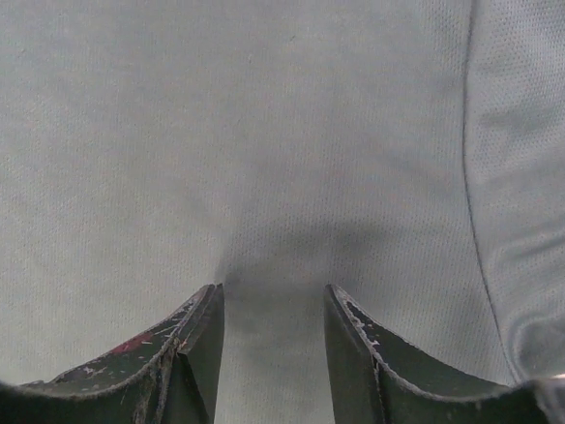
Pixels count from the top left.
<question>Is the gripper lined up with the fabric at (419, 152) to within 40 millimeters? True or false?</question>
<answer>False.</answer>
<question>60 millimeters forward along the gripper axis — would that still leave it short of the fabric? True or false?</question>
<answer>False.</answer>
